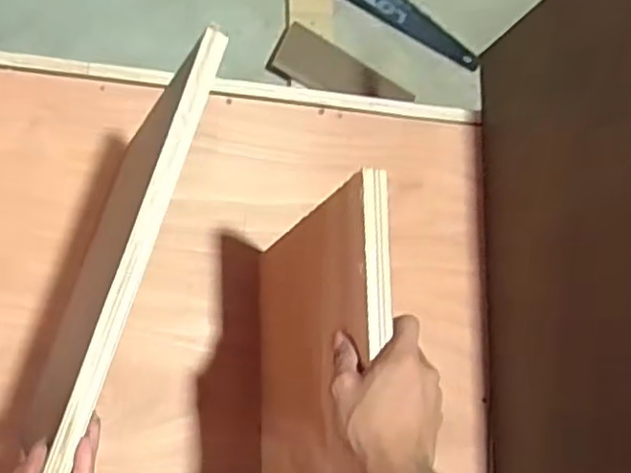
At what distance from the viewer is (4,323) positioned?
2.380 ft

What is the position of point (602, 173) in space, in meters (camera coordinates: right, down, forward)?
(0.291, -0.055, 0.782)

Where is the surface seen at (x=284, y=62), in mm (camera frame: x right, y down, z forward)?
(-79, -337, 1340)

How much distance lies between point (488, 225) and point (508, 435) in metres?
0.290

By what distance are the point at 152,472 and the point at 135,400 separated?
0.096 m

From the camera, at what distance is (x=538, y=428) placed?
0.822 metres

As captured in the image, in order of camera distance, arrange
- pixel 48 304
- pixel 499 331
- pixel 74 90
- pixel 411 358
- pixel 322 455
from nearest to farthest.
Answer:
pixel 411 358 < pixel 322 455 < pixel 48 304 < pixel 74 90 < pixel 499 331

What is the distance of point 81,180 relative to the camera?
0.802 metres

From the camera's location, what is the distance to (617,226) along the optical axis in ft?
2.459

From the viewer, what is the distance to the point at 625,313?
0.723 metres

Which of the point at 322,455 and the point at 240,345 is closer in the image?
the point at 322,455

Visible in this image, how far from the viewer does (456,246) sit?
964 mm

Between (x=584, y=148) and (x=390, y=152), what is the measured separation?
234 millimetres

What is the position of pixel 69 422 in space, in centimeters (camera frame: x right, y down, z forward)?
(-18.7, 14.2, 43.0)

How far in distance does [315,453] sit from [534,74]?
0.561 m

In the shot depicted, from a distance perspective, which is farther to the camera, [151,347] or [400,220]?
[400,220]

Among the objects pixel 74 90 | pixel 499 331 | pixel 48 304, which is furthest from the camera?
pixel 499 331

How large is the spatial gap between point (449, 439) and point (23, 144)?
714 mm

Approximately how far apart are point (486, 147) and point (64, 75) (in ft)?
1.956

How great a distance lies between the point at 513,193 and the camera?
924mm

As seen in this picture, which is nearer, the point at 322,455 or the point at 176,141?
the point at 176,141

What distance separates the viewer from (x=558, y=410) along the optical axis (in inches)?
31.23

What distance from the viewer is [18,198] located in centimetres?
77.3
